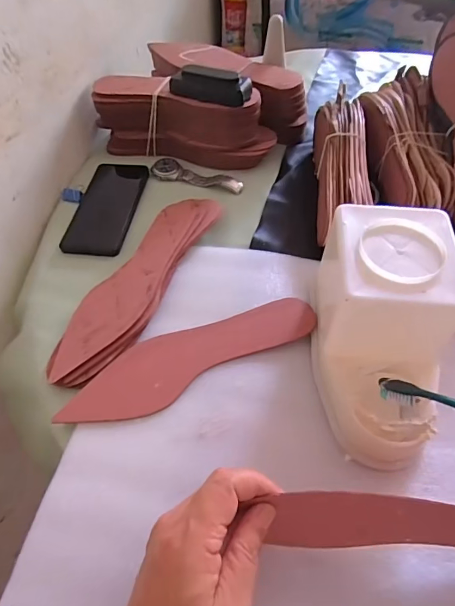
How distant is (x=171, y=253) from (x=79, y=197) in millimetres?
192

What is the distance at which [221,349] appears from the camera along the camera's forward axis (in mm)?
418

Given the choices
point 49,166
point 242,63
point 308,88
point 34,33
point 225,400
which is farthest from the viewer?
point 308,88

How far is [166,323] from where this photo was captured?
439 millimetres

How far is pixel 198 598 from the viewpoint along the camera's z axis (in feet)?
0.76

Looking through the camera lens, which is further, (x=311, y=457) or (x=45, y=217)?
(x=45, y=217)

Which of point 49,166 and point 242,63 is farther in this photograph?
point 242,63

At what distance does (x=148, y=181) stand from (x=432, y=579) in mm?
536

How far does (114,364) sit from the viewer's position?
1.368 ft

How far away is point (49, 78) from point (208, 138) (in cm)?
21.0

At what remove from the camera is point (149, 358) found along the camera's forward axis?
41.6cm

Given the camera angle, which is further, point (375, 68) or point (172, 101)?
point (375, 68)

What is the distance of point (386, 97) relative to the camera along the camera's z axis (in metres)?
0.56

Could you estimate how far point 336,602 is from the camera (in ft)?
0.97

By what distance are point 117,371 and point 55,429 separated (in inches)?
2.98

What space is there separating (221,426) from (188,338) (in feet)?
0.32

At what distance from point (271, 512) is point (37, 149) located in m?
0.50

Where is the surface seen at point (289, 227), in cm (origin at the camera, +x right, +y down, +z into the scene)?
(7.7, -9.5, 53.2)

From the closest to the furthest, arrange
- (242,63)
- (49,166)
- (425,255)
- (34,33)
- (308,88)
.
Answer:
(425,255) < (34,33) < (49,166) < (242,63) < (308,88)

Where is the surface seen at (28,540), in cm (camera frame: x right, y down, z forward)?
(-15.2, 18.2, 32.6)

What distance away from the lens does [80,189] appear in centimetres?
59.7

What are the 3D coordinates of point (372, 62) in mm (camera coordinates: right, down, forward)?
(270, -450, 798)

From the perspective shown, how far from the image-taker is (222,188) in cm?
58.3
